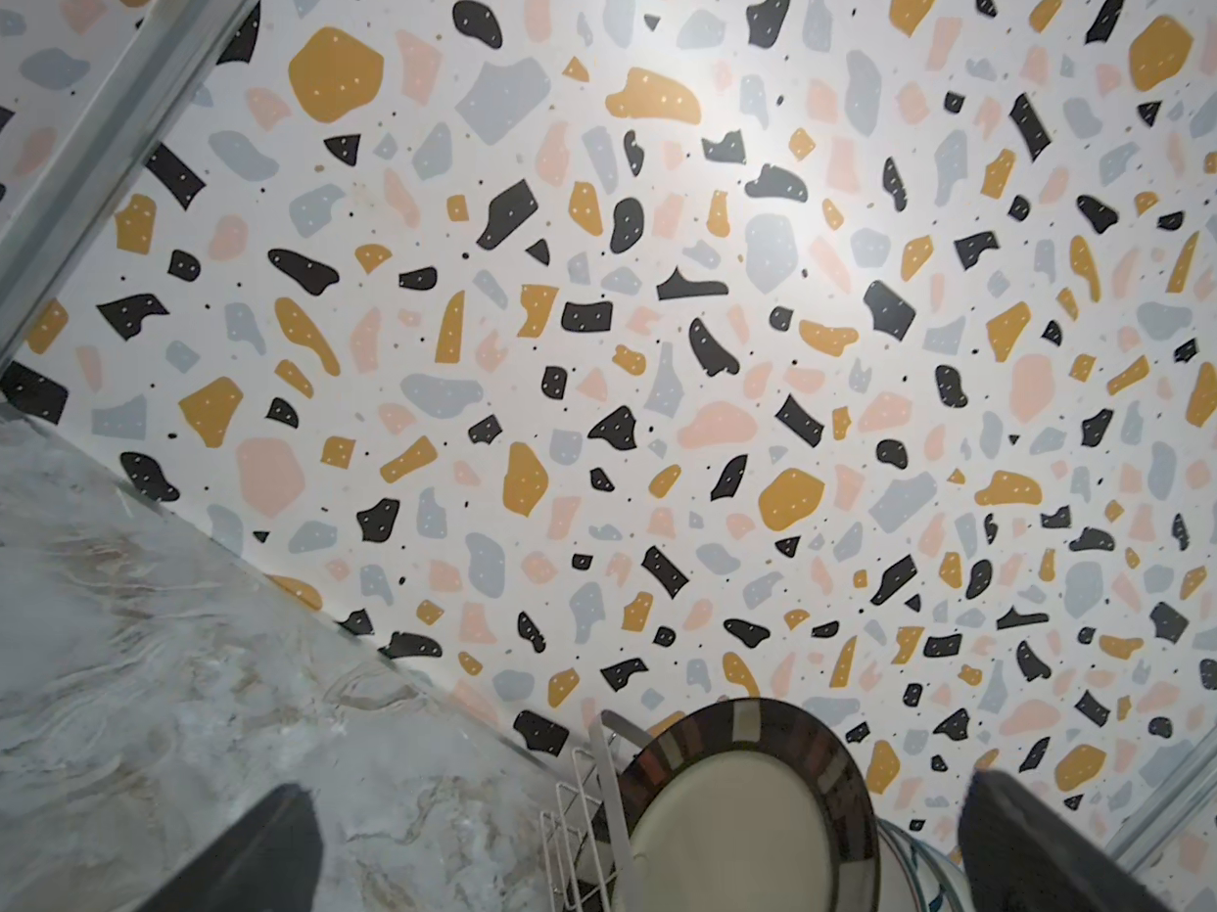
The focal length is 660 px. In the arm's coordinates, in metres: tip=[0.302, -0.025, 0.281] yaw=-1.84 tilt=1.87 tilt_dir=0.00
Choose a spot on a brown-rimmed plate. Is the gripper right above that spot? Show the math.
Brown-rimmed plate: pixel (735, 853)
Spot straight below the gripper: below the picture
Offset right in the picture: about 0.207 m
Offset up in the picture: about 0.348 m
Picture right, in the arm's axes = (cos(yaw), sin(yaw)) = (cos(-1.84), sin(-1.84)) = (-0.266, -0.964)
Picture up, in the arm's axes = (-sin(yaw), cos(yaw)) = (0.964, -0.266)
Move = offset right * picture right + offset up * picture up = 0.207 * (-0.266, -0.964) + 0.348 * (0.964, -0.266) = (0.280, -0.292) m
New position = tip + move = (0.302, -0.025) + (0.280, -0.292) = (0.582, -0.317) m
Distance to move = sqrt(0.280^2 + (-0.292)^2) = 0.405 m
Lined up (within 0.02 m)? 0.405 >= 0.02, so no
